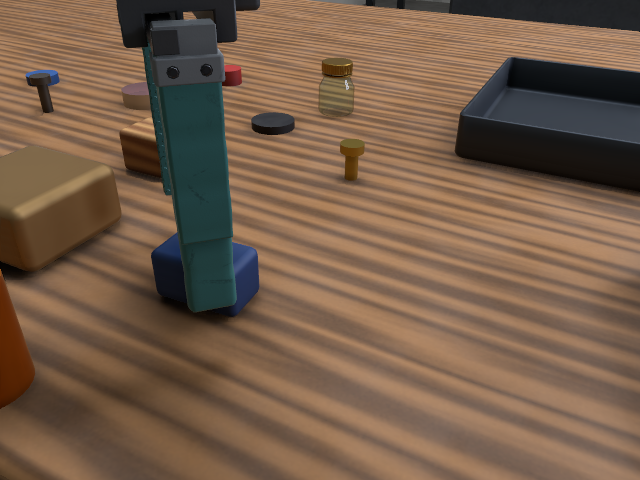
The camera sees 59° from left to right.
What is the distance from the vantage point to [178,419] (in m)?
0.28

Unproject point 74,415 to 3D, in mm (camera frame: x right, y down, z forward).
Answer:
(-122, 87, 279)

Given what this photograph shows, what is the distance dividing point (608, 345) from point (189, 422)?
24.0 cm

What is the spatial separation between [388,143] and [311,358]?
331 millimetres

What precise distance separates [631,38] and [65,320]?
110.9cm

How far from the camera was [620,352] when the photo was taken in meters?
0.32

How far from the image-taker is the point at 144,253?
40.5cm

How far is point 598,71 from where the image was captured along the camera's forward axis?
2.275 ft

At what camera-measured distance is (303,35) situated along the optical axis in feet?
3.40

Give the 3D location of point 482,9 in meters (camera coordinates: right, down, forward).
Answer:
(0.949, -1.346, 3.275)

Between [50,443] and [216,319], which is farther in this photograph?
[216,319]

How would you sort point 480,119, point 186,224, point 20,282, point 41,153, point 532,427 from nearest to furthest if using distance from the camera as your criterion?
point 186,224
point 532,427
point 20,282
point 41,153
point 480,119

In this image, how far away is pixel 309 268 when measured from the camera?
0.39 metres

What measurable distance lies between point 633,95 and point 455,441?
0.59 m

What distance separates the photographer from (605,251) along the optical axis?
16.34 inches

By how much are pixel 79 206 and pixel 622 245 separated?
40.0 centimetres

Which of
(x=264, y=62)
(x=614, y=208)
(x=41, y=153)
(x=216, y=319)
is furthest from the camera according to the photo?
(x=264, y=62)

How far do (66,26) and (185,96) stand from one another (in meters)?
1.02

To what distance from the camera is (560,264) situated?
0.40 m

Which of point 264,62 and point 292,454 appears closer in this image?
point 292,454

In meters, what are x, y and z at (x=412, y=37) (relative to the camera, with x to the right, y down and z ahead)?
(0.170, -0.373, 1.033)

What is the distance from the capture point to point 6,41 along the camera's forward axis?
0.96 metres

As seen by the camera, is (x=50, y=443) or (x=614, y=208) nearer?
(x=50, y=443)
